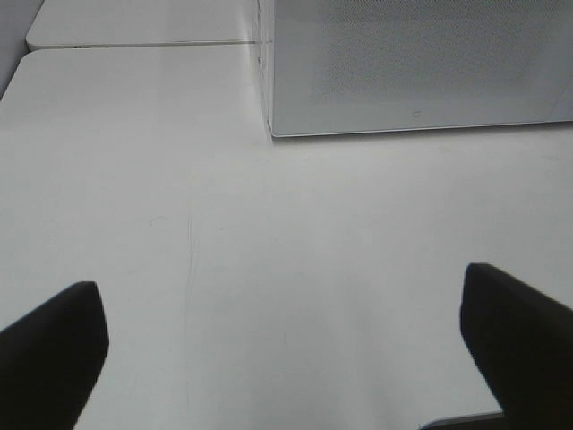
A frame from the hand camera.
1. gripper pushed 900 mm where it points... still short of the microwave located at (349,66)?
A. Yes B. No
B
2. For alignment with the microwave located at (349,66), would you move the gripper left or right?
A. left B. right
B
